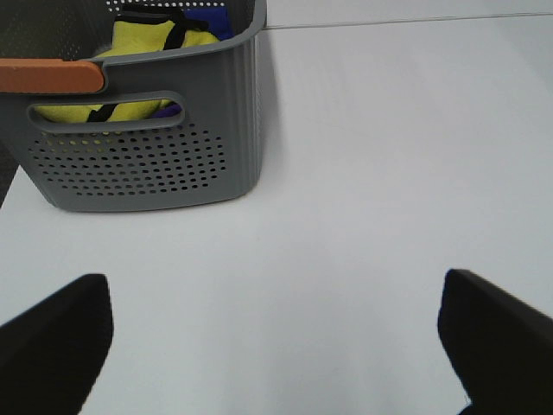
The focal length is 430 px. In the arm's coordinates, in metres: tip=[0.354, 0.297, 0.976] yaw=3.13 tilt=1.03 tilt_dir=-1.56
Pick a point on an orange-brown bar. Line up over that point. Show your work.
Orange-brown bar: at (51, 76)
Going straight down, the gripper lands: below the picture
Gap right in the picture ≈ -0.151 m
Gap up in the picture ≈ 0.187 m
Picture right, in the arm's axes = (cos(yaw), sin(yaw)) = (cos(3.13), sin(3.13)) = (-1.000, 0.012)
Picture up, in the arm's axes = (-sin(yaw), cos(yaw)) = (-0.012, -1.000)
Move = gap right × picture right + gap up × picture up = -0.151 × (-1.000, 0.012) + 0.187 × (-0.012, -1.000) = (0.149, -0.189) m
New position = tip + move = (0.354, 0.297) + (0.149, -0.189) = (0.503, 0.108) m
Length of the move = √(0.149² + (-0.189)²) = 0.241 m
Already lined up (within 0.02 m)? 0.241 ≥ 0.02, so no
